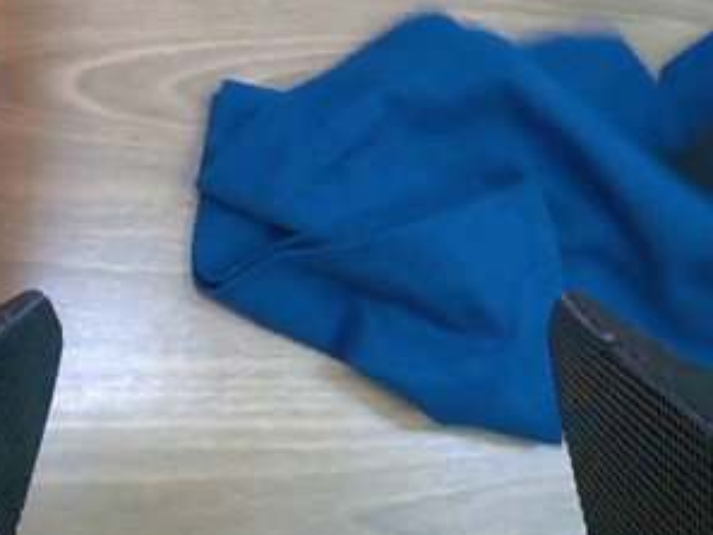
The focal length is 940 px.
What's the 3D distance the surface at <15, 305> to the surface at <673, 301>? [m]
They're about 0.255 m apart.
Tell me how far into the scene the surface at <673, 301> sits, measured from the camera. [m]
The camera is 0.335 m from the surface at <673, 301>.
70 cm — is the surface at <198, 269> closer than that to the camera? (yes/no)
Yes.
